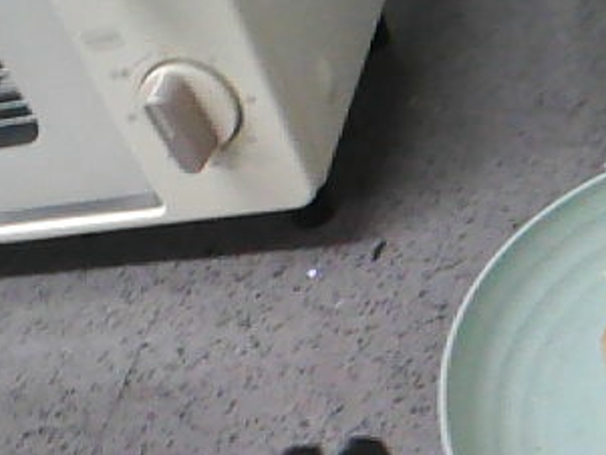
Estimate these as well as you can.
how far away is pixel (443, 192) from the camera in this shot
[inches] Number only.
15.5
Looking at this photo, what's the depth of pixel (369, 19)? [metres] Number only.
0.447
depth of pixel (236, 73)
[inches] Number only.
13.2
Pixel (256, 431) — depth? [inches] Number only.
12.8
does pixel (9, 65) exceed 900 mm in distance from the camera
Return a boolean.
False
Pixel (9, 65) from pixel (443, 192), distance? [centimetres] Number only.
17.2
